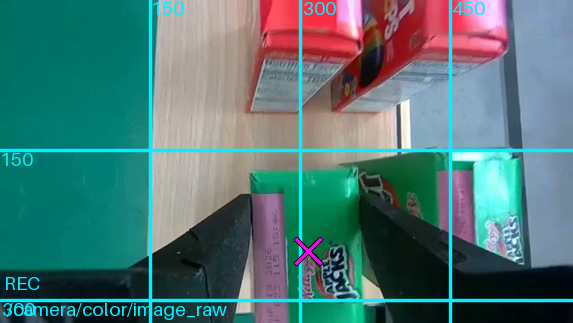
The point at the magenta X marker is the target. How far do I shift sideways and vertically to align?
0.2 centimetres left, then 0.7 centimetres down
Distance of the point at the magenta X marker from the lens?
Approximately 9.8 centimetres
